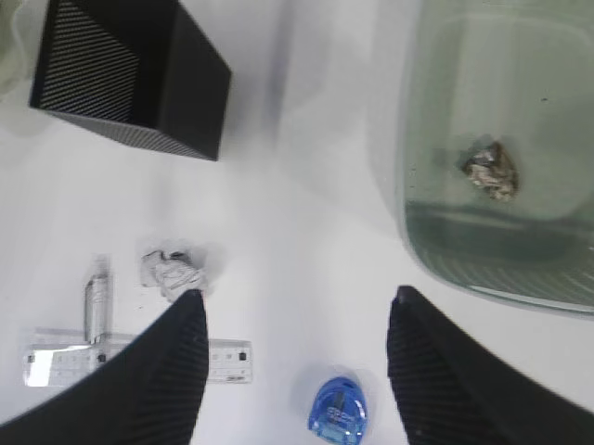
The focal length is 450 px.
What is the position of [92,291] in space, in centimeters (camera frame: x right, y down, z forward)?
(-15.1, 6.3, 33.5)

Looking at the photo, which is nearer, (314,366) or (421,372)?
(421,372)

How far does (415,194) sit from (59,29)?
0.797ft

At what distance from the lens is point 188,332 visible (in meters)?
0.100

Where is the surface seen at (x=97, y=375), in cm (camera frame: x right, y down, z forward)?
(-3.5, 3.0, 7.9)

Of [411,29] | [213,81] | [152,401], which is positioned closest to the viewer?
[152,401]

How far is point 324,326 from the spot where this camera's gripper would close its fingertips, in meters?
0.214

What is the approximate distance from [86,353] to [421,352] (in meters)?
0.308

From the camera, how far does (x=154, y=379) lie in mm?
81

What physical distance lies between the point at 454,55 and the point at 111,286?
304mm

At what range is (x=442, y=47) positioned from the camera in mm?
331

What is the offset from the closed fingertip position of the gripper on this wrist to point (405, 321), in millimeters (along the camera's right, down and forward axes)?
(25, 1, -19)

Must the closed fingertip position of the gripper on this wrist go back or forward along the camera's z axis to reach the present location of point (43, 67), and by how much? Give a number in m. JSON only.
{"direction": "forward", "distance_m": 0.124}

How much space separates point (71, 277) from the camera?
1.136 feet

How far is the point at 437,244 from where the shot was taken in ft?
1.042

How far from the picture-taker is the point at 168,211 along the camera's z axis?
34.3cm

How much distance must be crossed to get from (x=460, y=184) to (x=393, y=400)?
158 millimetres

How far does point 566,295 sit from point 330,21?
24.2 cm

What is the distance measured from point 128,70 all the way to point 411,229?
0.233 m

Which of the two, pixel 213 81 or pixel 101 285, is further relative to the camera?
pixel 101 285

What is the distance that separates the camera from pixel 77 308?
344 mm

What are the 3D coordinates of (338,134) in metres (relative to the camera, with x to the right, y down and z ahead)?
(0.029, -0.052, 0.334)

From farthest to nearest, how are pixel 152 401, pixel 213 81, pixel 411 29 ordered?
pixel 411 29, pixel 213 81, pixel 152 401

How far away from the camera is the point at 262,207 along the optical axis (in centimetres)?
33.6

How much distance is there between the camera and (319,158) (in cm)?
33.4

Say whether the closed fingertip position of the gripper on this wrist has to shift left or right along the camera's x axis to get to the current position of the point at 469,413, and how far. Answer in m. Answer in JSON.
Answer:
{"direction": "right", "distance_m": 0.027}
